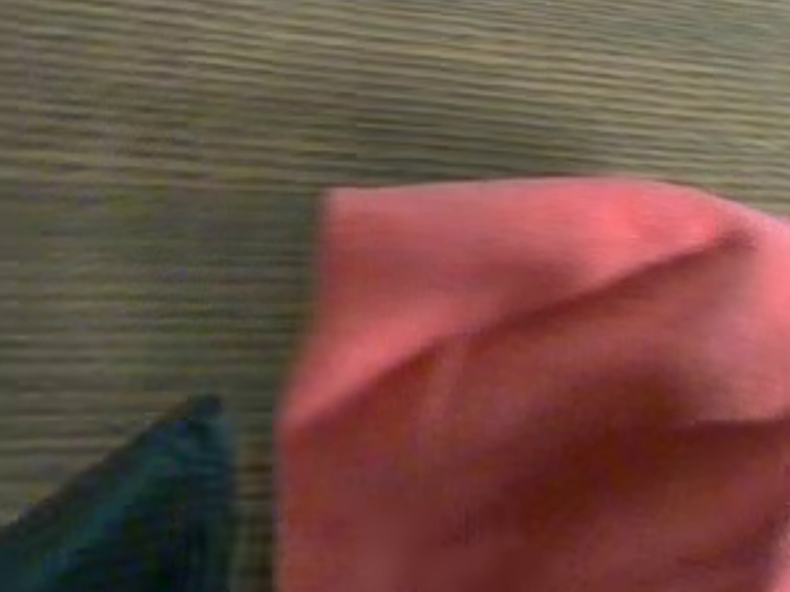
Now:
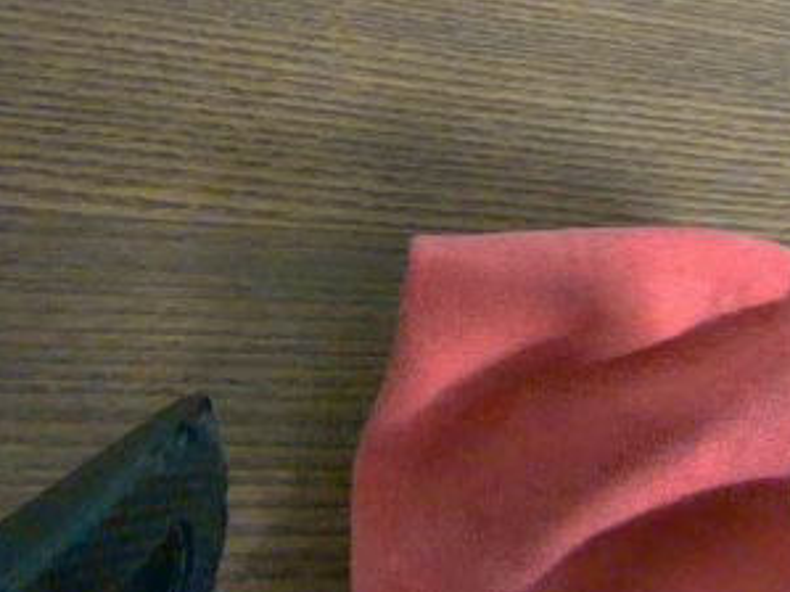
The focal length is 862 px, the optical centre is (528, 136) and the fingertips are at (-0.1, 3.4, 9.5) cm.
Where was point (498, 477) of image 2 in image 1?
[424, 436]
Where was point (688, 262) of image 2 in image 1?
[613, 213]
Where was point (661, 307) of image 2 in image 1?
[588, 259]
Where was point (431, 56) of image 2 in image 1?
[357, 13]
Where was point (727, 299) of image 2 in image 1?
[654, 250]
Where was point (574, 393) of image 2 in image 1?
[499, 347]
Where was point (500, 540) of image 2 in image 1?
[430, 500]
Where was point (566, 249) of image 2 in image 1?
[489, 202]
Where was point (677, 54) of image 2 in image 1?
[613, 10]
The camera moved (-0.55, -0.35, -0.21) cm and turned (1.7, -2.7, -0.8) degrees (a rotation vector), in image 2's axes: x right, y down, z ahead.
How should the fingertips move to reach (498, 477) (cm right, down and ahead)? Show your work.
In image 1: (424, 436)
Lens distortion: small
Corrected for the turn = (424, 436) rotated by (-1.7, 2.7, 0.8) degrees = (460, 462)
Disparity in x = 460 - 498 = -38 px
Pixels from centre = 460 - 528 = -68 px
Depth = (focal length · move right - pixels from centre · move ahead) / disparity = (862 · (-0.55) - (-68) · (-0.21)) / (-38) = (-474.1 - 14.28) / (-38) = -488.38 / (-38) = 12.9 cm
Right of the camera = (x - centre x) · depth / focal length = (498 - 528) · 12.9 / 862 = -0.4 cm
Down from the camera = (y - centre y) · depth / focal length = (477 - 136) · 12.9 / 862 = 5.1 cm
Offset = (right, down, depth) - fingertips = (-0.4, 5.1, 12.9) - (-0.1, 3.4, 9.5) = (-0.3, 1.7, 3.4) cm
Would the fingertips close on that exact spot? no
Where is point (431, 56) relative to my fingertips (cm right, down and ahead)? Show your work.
In image 1: (357, 13)
Lens distortion: small
Corrected for the turn = (357, 13) rotated by (-1.7, 2.7, 0.8) degrees = (401, 38)
Disparity in x = 401 - 431 = -30 px
Pixels from centre = 401 - 528 = -127 px
Depth = (focal length · move right - pixels from centre · move ahead) / disparity = (862 · (-0.55) - (-127) · (-0.21)) / (-30) = (-474.1 - 26.67) / (-30) = -500.77 / (-30) = 16.7 cm
Right of the camera = (x - centre x) · depth / focal length = (431 - 528) · 16.7 / 862 = -1.9 cm
Down from the camera = (y - centre y) · depth / focal length = (56 - 136) · 16.7 / 862 = -1.5 cm
Offset = (right, down, depth) - fingertips = (-1.9, -1.5, 16.7) - (-0.1, 3.4, 9.5) = (-1.8, -4.9, 7.2) cm
Would the fingertips close on that exact spot? no
